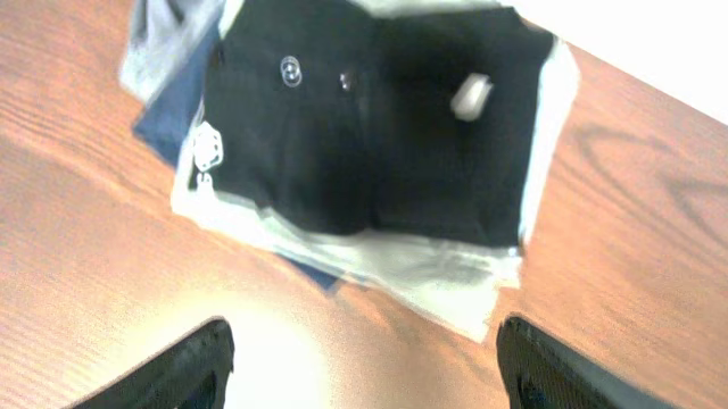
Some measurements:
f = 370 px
How far must the fingertips go to be at the black garment seen at (355, 153)? Answer: 6.3 inches.
